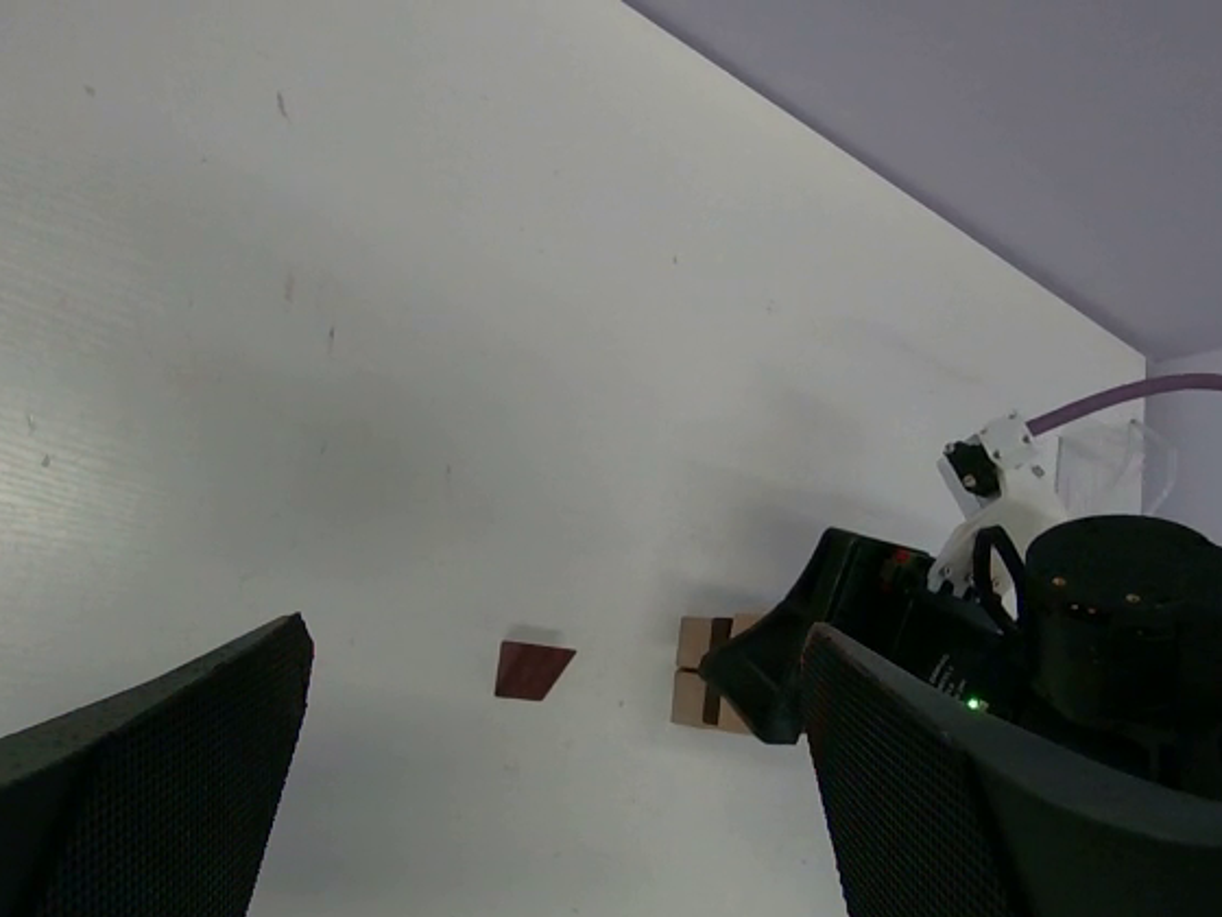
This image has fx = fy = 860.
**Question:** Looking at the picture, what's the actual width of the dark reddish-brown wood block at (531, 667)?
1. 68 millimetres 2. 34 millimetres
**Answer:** 2

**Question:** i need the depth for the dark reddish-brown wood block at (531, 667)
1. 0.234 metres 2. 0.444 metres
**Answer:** 2

